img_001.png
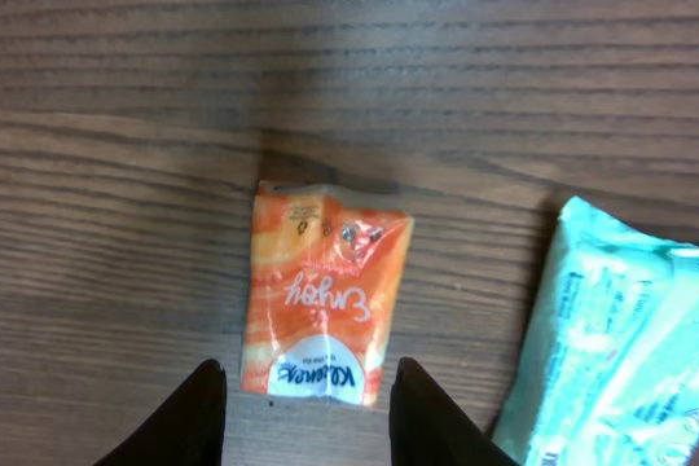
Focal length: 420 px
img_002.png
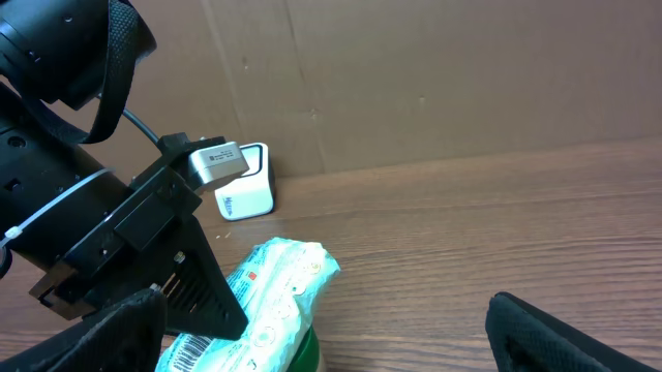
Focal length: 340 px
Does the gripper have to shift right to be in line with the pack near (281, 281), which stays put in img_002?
No.

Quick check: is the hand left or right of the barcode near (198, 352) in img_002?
Right.

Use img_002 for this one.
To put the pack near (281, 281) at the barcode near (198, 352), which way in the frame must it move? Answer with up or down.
Down.

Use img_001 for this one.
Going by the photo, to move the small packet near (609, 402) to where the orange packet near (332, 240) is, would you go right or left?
Left.

